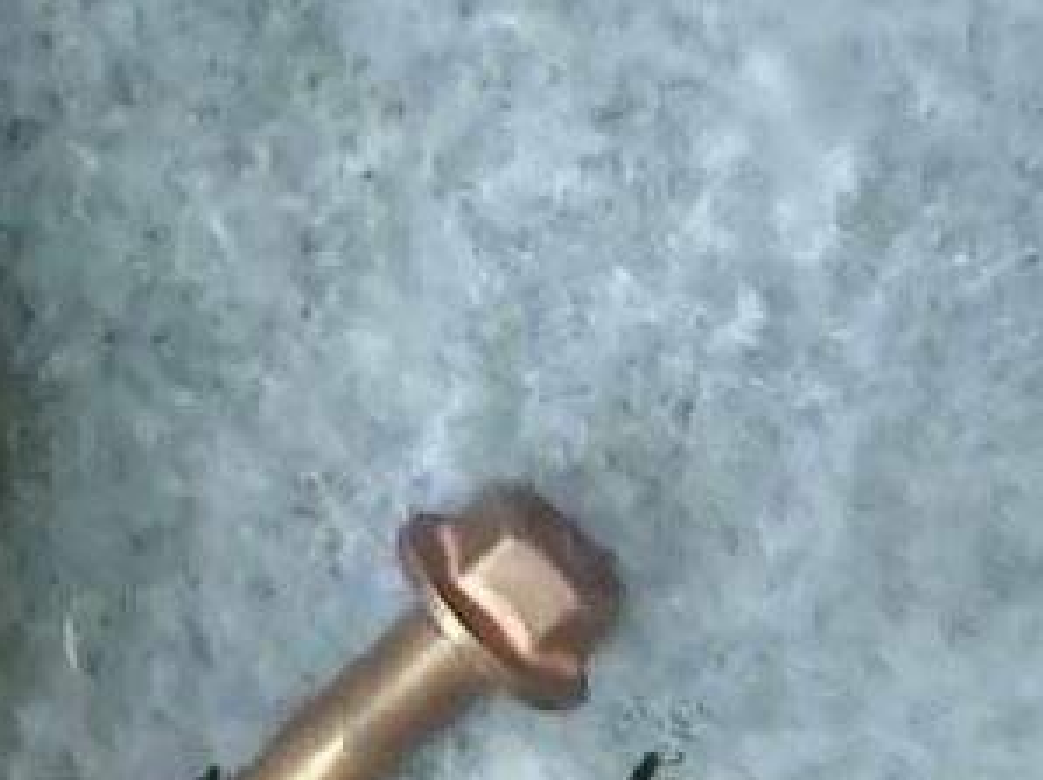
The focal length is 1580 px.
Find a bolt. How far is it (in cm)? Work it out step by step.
Location: (411, 669)
Edges: (256, 755), (600, 545)
Size in pixels = sqrt((600 - 256)^2 + (755 - 545)^2) = 403 px
Physical size: about 3.7 cm
Distance = focal length * physical size / size in pixels = 1580 * 3.7 / 403 = 14.5 cm
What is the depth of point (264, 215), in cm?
12.4
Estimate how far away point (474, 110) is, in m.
0.121
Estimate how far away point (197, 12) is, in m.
0.118
